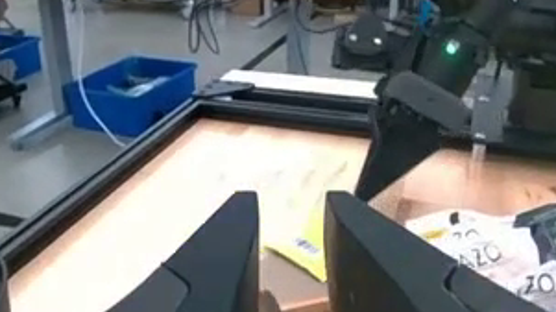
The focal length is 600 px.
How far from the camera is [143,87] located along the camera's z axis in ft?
9.377

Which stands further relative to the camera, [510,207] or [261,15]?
[261,15]

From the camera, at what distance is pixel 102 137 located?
8.975 feet

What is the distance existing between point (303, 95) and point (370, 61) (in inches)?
9.83

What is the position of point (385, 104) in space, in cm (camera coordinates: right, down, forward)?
(7.7, -3.8, 43.9)

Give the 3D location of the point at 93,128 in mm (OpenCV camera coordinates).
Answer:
(-876, -133, 2775)

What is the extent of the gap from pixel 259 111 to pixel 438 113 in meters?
0.312

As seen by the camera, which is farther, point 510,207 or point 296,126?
point 296,126

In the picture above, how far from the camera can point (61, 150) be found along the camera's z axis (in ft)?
8.588

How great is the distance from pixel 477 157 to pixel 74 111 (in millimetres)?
2524

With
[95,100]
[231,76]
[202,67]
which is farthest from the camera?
[202,67]

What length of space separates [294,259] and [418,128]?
0.133m

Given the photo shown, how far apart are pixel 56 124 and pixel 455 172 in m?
2.563

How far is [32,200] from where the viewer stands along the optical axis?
2.235 meters

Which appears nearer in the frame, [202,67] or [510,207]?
[510,207]

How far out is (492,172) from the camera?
1.893 feet

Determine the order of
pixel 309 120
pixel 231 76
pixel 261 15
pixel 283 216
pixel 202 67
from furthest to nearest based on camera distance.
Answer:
1. pixel 261 15
2. pixel 202 67
3. pixel 231 76
4. pixel 309 120
5. pixel 283 216

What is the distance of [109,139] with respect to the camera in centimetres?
273.7

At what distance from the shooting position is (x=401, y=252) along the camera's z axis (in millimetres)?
81

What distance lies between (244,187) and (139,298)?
19.18 inches

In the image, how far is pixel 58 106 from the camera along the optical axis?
2.861 meters

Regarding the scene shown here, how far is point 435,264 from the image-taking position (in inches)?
3.05

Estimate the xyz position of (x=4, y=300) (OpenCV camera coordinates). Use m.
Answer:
(-0.124, 0.065, 0.267)
